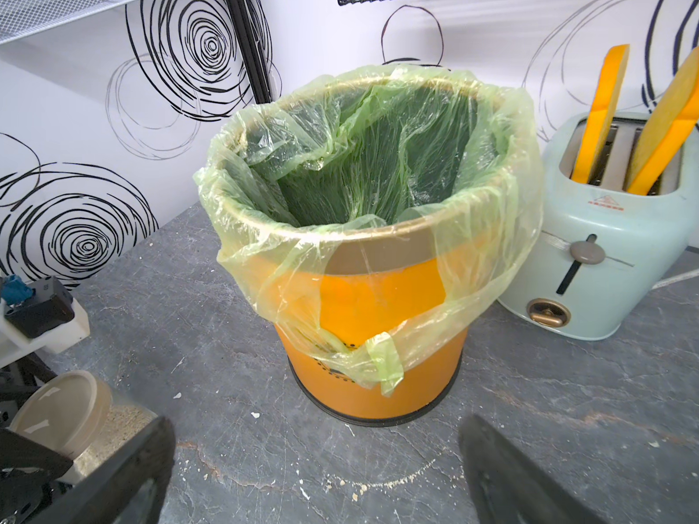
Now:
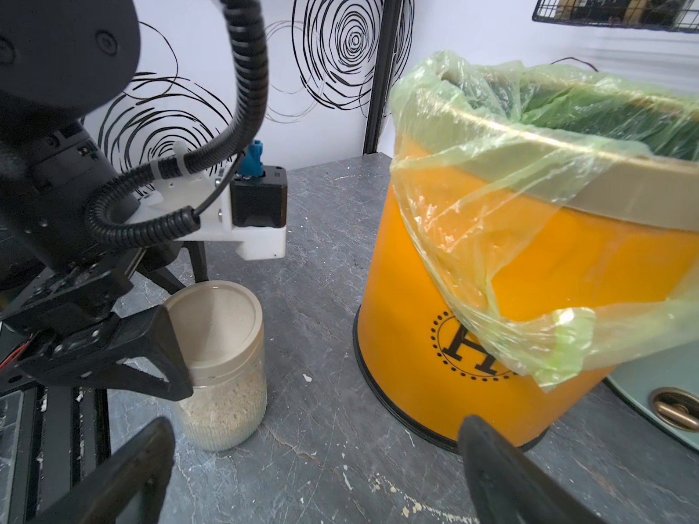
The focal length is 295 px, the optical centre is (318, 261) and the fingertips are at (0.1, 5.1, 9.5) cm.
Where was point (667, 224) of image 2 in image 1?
[399, 266]
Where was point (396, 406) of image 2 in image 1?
[332, 409]
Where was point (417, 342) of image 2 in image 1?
[314, 367]
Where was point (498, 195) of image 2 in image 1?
[282, 278]
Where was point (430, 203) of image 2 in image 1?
[250, 285]
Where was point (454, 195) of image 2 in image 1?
[260, 280]
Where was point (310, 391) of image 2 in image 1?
[260, 426]
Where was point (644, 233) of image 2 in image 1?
[391, 274]
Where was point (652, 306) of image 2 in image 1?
[433, 311]
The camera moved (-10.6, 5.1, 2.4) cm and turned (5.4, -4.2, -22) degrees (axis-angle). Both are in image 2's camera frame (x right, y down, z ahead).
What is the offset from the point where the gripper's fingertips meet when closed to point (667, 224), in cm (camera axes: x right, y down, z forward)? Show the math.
Same point in image 1: (399, 266)
Lens distortion: small
Corrected for the turn = (399, 266) rotated by (-5.4, 4.2, 22) degrees = (410, 329)
Parallax in x = 410 - 667 = -257 px
Pixels from centre = 410 - 318 = 92 px
Depth = (focal length × move right - pixels from centre × move ahead) / parallax = (295 × (-10.6) - 92 × 2.4) / (-257) = (-3127 - 220.8) / (-257) = -3347.8 / (-257) = 13.0 cm
Right of the camera = (x - centre x) × depth / focal length = (667 - 318) × 13.0 / 295 = 15.4 cm
Down from the camera = (y - centre y) × depth / focal length = (224 - 261) × 13.0 / 295 = -1.6 cm
Offset = (right, down, depth) - fingertips = (15.4, -1.6, 13.0) - (0.1, 5.1, 9.5) = (15.3, -6.7, 3.5) cm
Between the fingers? no
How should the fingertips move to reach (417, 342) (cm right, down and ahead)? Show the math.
Same point in image 1: (314, 367)
Lens distortion: small
Corrected for the turn = (314, 367) rotated by (-5.4, 4.2, 22) degrees = (289, 393)
Parallax in x = 289 - 417 = -128 px
Pixels from centre = 289 - 318 = -29 px
Depth = (focal length × move right - pixels from centre × move ahead) / parallax = (295 × (-10.6) - (-29) × 2.4) / (-128) = (-3127 - (-69.6)) / (-128) = -3057.4 / (-128) = 23.9 cm
Right of the camera ≈ 8.0 cm
Down from the camera ≈ 6.1 cm
Offset = (right, down, depth) - fingertips = (8.0, 6.1, 23.9) - (0.1, 5.1, 9.5) = (7.9, 1.0, 14.4) cm
Between the fingers? no
